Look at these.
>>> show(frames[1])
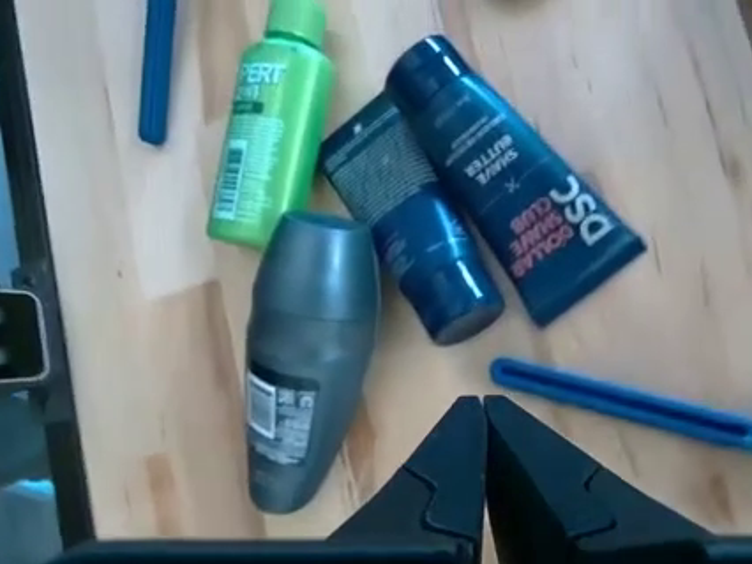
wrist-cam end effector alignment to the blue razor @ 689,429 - right: 71mm, down: 41mm
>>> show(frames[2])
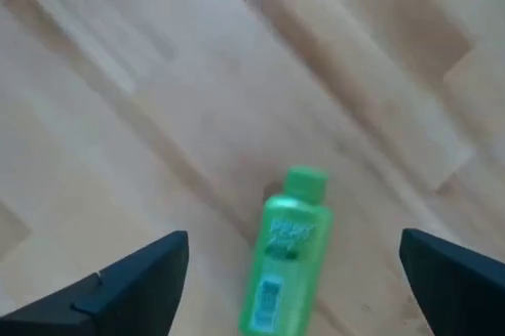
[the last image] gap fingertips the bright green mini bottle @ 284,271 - 66mm
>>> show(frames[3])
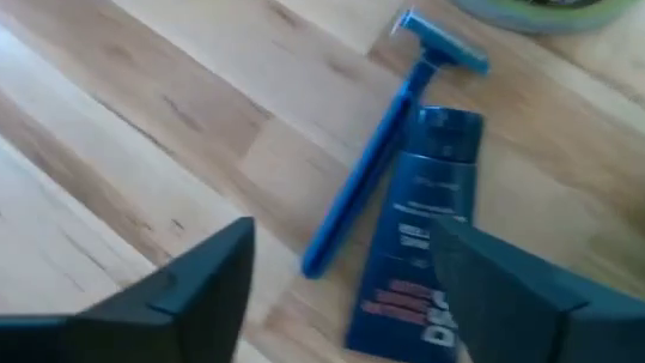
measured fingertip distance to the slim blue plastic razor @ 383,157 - 57mm
